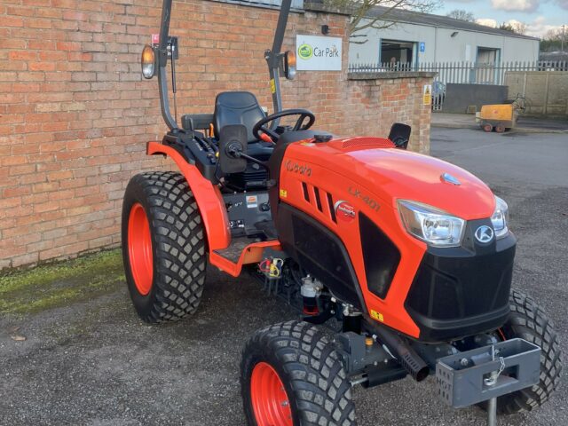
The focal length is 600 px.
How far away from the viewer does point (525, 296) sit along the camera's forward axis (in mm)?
2980

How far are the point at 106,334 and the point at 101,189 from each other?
193cm

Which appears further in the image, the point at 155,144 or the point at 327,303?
the point at 155,144

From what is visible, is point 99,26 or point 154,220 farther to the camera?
point 99,26

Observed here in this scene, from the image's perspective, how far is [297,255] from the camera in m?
3.01

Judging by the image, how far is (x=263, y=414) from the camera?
2.75 meters

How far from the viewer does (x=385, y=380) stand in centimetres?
268

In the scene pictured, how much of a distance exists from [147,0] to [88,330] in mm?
3160

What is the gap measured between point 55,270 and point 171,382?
228 centimetres

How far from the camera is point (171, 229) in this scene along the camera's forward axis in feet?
12.1

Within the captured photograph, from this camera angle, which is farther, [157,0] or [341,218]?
[157,0]

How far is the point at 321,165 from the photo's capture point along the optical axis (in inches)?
111

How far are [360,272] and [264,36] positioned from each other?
15.5 feet

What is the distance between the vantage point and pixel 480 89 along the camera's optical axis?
70.1 feet

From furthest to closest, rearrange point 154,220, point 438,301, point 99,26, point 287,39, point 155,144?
point 287,39 → point 99,26 → point 155,144 → point 154,220 → point 438,301

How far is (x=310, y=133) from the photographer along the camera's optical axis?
3207mm

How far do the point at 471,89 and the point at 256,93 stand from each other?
55.2ft

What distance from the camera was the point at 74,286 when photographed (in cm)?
480

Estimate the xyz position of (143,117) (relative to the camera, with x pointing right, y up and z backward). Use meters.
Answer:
(-1.33, 0.91, -5.73)

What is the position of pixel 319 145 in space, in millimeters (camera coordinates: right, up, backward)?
(180, 339, -3018)

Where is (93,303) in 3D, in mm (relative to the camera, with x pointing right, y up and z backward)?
(-1405, -665, -4457)

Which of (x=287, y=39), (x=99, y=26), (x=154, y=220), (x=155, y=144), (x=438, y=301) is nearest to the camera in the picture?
(x=438, y=301)

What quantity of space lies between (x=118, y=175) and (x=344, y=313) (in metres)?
3.44
